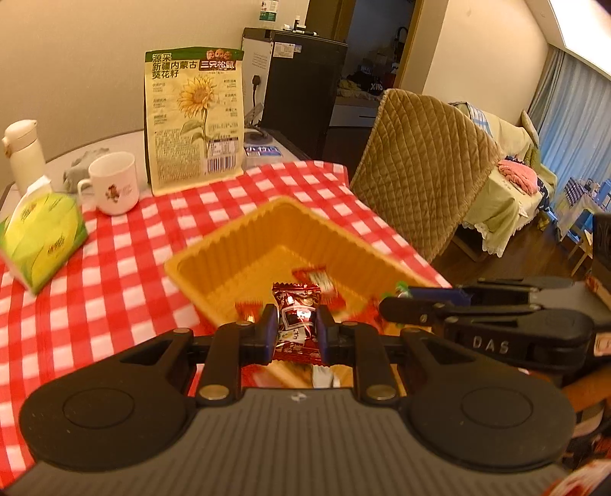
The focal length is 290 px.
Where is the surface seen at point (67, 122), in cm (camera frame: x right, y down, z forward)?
(-88.8, -45.8, 75.0)

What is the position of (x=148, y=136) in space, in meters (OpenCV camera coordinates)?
(-0.257, -0.181, 0.418)

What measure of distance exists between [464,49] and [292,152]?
6.265 feet

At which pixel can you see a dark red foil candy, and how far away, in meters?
[297,313], 0.151 meters

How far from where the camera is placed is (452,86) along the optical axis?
5.571 feet

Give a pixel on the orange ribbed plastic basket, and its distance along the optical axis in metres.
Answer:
[237, 237], 0.353 metres

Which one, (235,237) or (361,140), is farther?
(361,140)

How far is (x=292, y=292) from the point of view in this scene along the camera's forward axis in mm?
161

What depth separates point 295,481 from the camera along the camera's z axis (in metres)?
0.035

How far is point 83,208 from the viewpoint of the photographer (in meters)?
0.396

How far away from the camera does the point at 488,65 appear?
1694mm

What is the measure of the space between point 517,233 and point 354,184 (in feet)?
7.968

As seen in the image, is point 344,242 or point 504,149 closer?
point 344,242

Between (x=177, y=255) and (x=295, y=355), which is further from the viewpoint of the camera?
(x=177, y=255)

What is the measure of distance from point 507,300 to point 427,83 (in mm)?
1970

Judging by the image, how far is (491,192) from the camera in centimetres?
150.5

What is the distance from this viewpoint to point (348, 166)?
8.398 feet

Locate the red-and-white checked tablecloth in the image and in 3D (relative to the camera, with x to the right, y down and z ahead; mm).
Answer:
(115, 275), at (-249, 46, 329)

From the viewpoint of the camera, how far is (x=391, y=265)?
349 millimetres

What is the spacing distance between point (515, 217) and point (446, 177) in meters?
1.154
